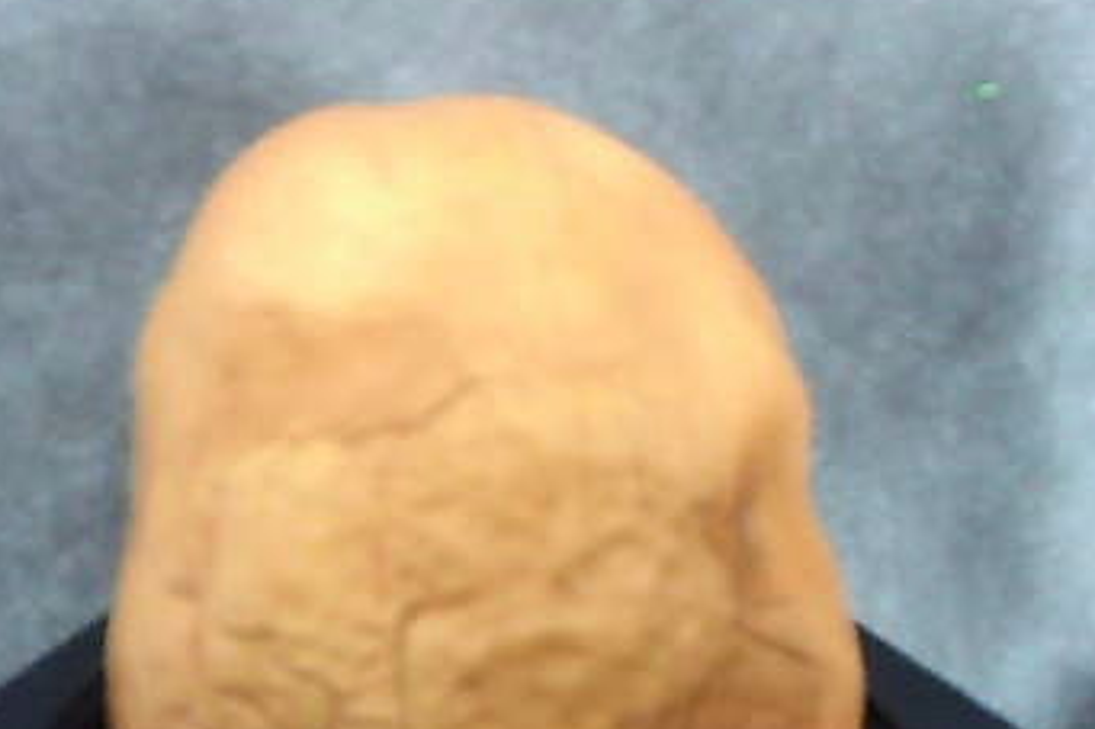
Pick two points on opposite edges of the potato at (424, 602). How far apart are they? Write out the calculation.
Physical span ≈ 4.9 cm
Edge pixels: (113, 602), (846, 602)
Apparent span = 846 − 113 = 733 px
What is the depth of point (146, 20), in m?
0.149
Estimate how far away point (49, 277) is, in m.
0.149
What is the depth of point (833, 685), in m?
0.095
